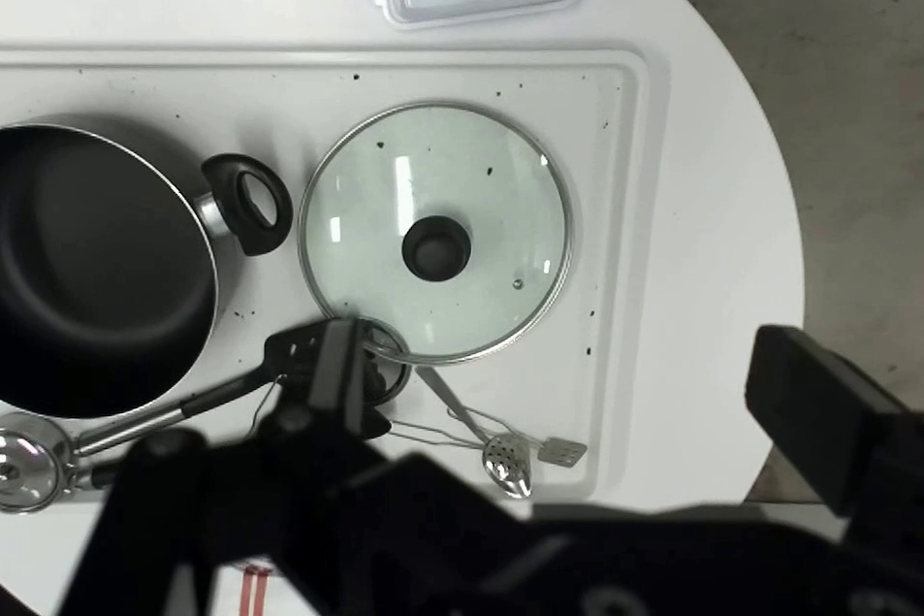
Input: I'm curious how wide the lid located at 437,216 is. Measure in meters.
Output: The lid located at 437,216 is roughly 0.244 m across.
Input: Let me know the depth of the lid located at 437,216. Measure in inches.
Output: The camera sees the lid located at 437,216 at a depth of 24.3 in.
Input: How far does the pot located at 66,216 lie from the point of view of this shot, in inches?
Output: The pot located at 66,216 sits 25.3 in from the camera.
